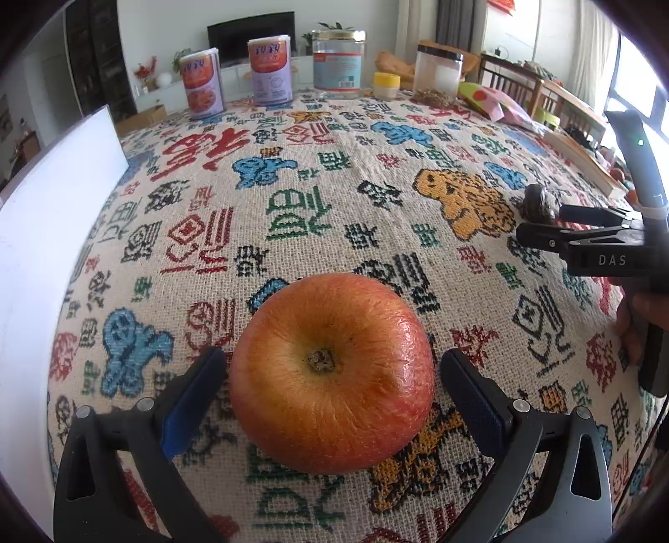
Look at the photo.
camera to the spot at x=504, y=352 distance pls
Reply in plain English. The spot at x=504, y=352 appears at a camera distance of 10.9cm.
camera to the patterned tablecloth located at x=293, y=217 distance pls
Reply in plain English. The patterned tablecloth located at x=293, y=217 appears at a camera distance of 16.7cm.
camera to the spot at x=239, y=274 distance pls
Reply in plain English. The spot at x=239, y=274 appears at a camera distance of 13.9cm.
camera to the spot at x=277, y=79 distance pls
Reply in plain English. The spot at x=277, y=79 appears at a camera distance of 29.5cm.
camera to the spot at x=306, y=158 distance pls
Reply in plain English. The spot at x=306, y=158 appears at a camera distance of 21.8cm.
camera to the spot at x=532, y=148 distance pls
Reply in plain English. The spot at x=532, y=148 appears at a camera distance of 29.7cm.
